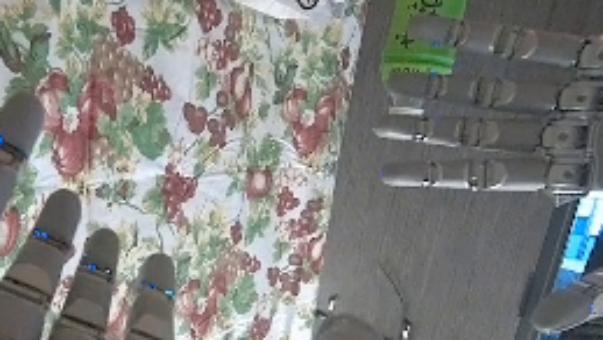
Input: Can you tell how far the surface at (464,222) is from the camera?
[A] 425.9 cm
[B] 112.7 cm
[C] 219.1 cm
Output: C
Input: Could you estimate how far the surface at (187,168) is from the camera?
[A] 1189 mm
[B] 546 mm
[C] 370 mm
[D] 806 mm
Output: D
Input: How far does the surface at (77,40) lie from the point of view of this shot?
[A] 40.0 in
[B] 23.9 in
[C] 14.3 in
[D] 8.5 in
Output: B
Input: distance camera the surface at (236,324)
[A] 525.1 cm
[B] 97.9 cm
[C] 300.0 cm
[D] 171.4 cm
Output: B
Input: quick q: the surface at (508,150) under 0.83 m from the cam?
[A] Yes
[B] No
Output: A
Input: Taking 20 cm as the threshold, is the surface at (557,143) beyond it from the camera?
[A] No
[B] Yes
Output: B
